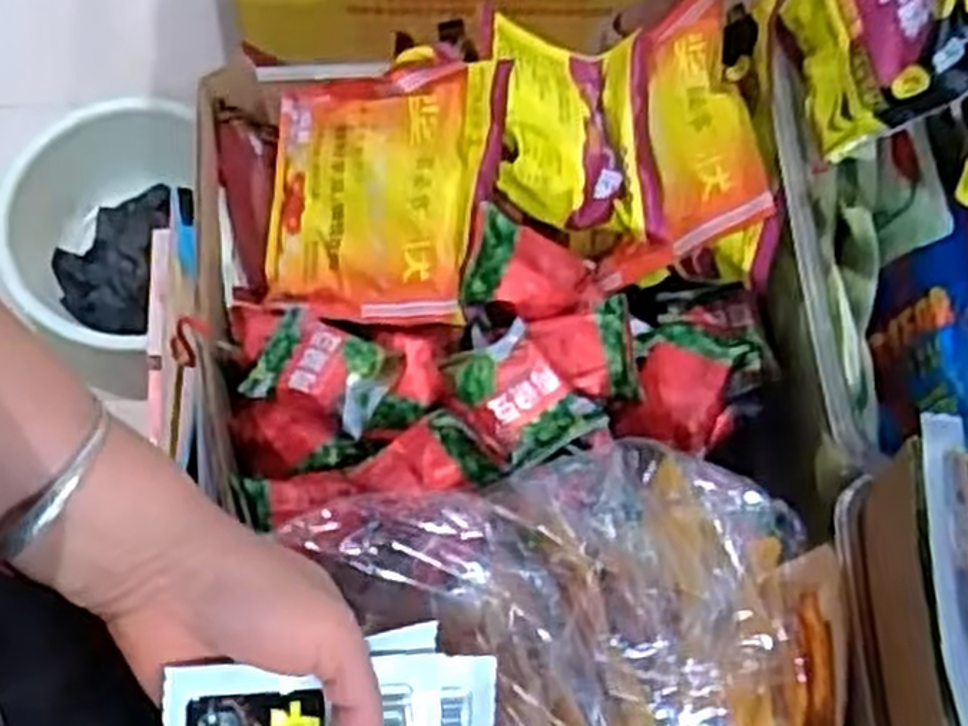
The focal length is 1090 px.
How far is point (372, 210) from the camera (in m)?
0.57
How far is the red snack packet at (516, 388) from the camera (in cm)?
53.3
